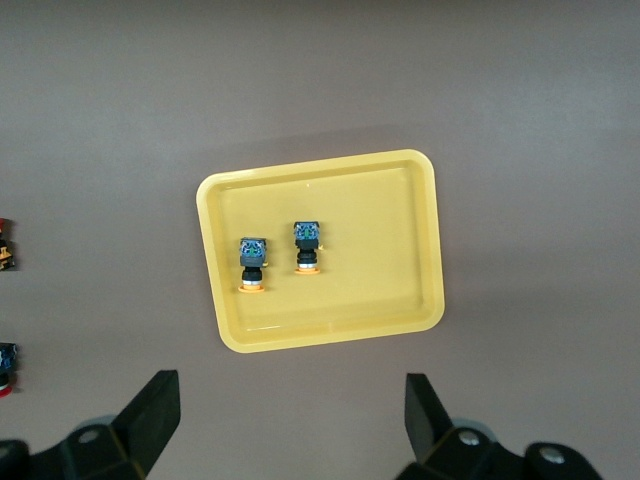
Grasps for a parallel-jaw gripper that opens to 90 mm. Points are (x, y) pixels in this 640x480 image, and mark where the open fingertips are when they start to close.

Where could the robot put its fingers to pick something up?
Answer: [[288, 245], [324, 245]]

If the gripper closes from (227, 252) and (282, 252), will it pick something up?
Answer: Yes

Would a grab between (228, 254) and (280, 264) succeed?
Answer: Yes

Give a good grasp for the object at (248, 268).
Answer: [[236, 262], [274, 263]]

